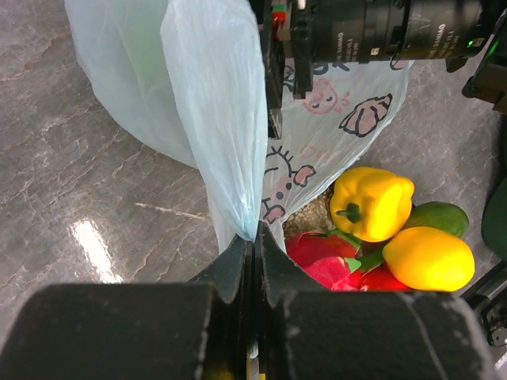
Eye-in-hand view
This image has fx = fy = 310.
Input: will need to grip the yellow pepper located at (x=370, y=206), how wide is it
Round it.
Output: 0.08 m
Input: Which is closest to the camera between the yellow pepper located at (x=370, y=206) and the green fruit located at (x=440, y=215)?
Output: the yellow pepper
